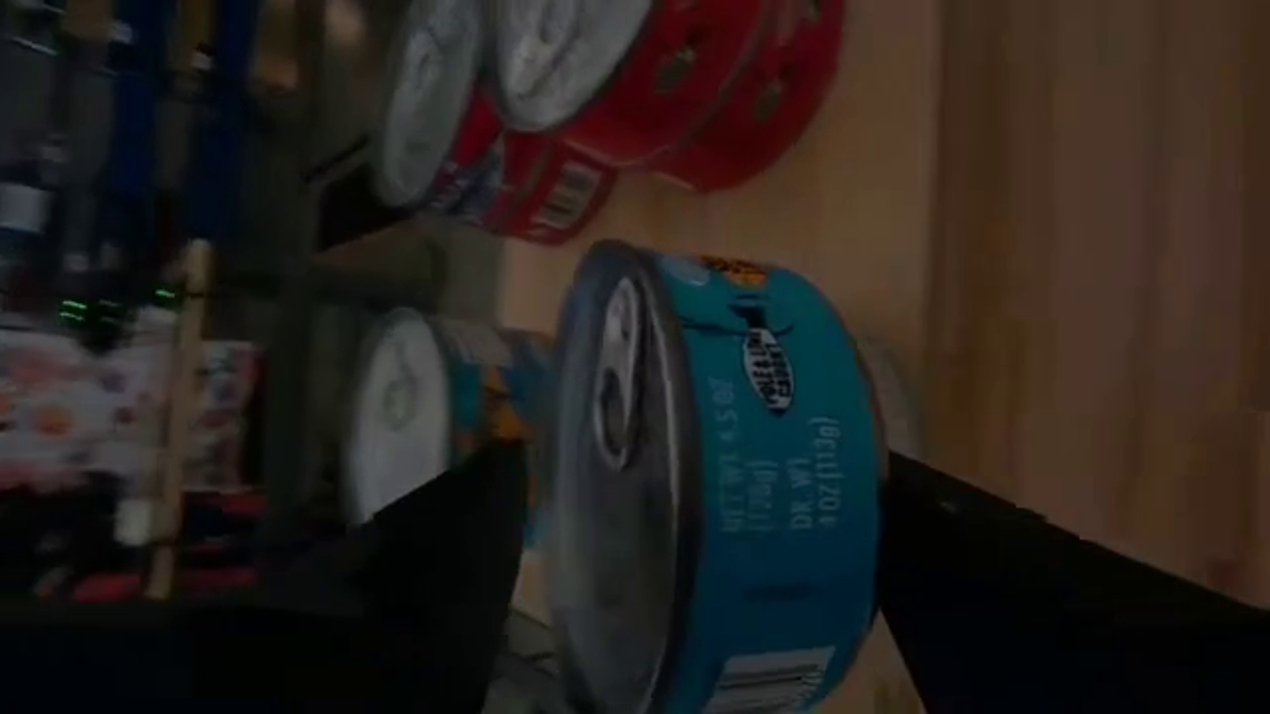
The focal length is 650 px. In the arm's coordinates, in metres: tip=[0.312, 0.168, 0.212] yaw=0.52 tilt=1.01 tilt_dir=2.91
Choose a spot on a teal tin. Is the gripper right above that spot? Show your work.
Teal tin: pixel (451, 373)
Going straight down, the gripper lands at: (698, 475)
Offset right in the picture ≈ -0.098 m
Offset up in the picture ≈ 0.036 m
Picture right, in the arm's axes = (cos(yaw), sin(yaw)) = (cos(0.52), sin(0.52)) = (0.868, 0.497)
Picture up, in the arm's axes = (-sin(yaw), cos(yaw)) = (-0.497, 0.868)
Move = offset right × picture right + offset up × picture up = -0.098 × (0.868, 0.497) + 0.036 × (-0.497, 0.868) = (-0.103, -0.017) m
Goal = tip + move = (0.312, 0.168) + (-0.103, -0.017) = (0.209, 0.151) m
Length of the move = √((-0.103)² + (-0.017)²) = 0.104 m
Lined up (within 0.02 m)? 0.104 ≥ 0.02, so no
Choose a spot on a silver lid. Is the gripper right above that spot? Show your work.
Silver lid: pixel (439, 40)
Going straight down, the gripper lands at: (698, 475)
Offset right in the picture ≈ -0.101 m
Offset up in the picture ≈ 0.150 m
Picture right, in the arm's axes = (cos(yaw), sin(yaw)) = (cos(0.52), sin(0.52)) = (0.868, 0.497)
Picture up, in the arm's axes = (-sin(yaw), cos(yaw)) = (-0.497, 0.868)
Move = offset right × picture right + offset up × picture up = -0.101 × (0.868, 0.497) + 0.150 × (-0.497, 0.868) = (-0.162, 0.080) m
Goal = tip + move = (0.312, 0.168) + (-0.162, 0.080) = (0.150, 0.248) m
Length of the move = √((-0.162)² + 0.080²) = 0.181 m
Lined up (within 0.02 m)? 0.181 ≥ 0.02, so no
